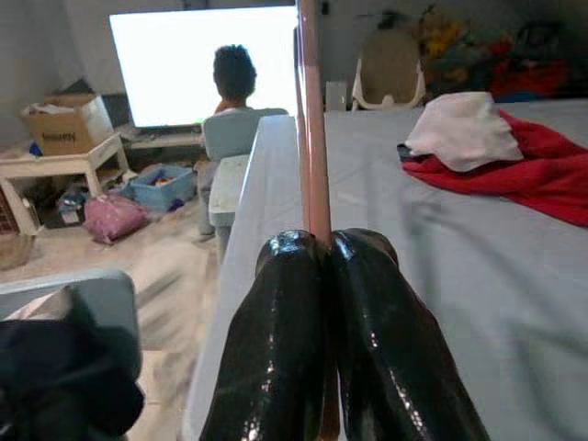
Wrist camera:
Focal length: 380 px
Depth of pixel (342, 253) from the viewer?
8.3 cm

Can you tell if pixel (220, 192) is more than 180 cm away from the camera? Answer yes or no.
No

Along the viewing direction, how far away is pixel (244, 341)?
6.3 cm

